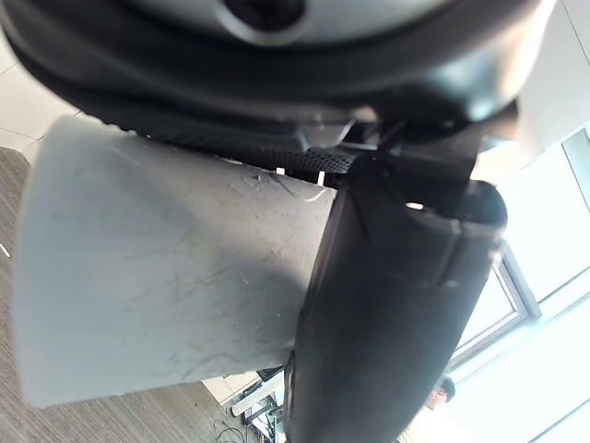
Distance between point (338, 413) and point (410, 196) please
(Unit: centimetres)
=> 5.4 centimetres.
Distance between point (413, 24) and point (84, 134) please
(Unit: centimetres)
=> 7.3 centimetres.
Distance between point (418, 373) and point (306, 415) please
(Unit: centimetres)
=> 3.2 centimetres.
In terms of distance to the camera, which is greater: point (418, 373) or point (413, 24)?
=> Point (418, 373).
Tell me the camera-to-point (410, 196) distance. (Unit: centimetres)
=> 5.4 centimetres.
